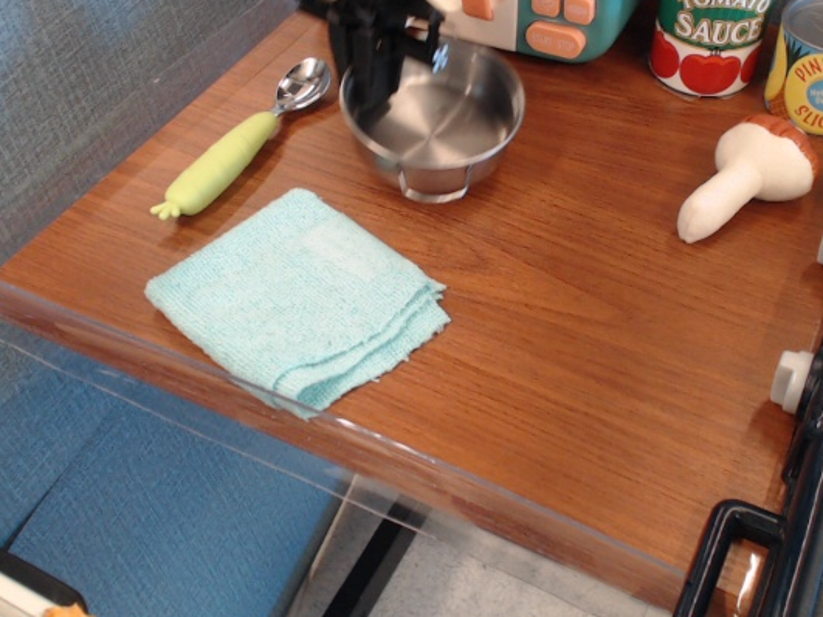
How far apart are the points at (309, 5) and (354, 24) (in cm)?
3.5
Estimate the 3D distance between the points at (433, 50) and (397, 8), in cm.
2.7
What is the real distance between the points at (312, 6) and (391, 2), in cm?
6.3
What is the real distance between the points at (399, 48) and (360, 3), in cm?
3.0
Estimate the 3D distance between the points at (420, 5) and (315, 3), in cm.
7.4
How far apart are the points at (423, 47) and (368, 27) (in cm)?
3.9
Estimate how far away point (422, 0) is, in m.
0.485
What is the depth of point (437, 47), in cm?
48.5
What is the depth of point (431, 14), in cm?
47.3
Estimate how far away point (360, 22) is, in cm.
50.4
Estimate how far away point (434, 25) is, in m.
0.476
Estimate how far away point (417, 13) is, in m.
0.474
